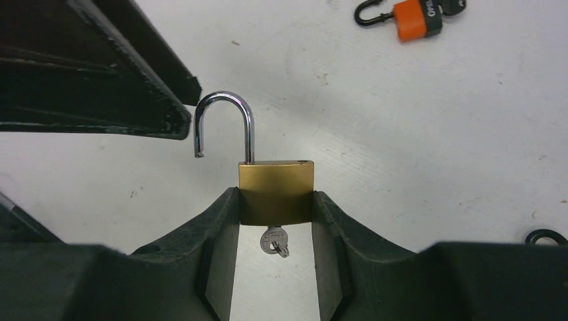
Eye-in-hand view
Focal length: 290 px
- Of the orange padlock seen at (415, 14) and the brass padlock seen at (277, 179), is the latter farther from the camera? (yes/no)
- no
- Distance of the small silver key seen at (274, 239) from the lens?
- Estimated at 15.4 centimeters.
- i need the depth for pixel (457, 156)
- I'd estimate 30.3 centimeters.
- In three-dimensional space, how far apart are pixel (434, 240) and the small silver key seen at (274, 239)?
- ~22.1 centimeters
- Which has more distance from the camera: pixel (210, 257) or pixel (282, 206)?
- I'd go with pixel (282, 206).
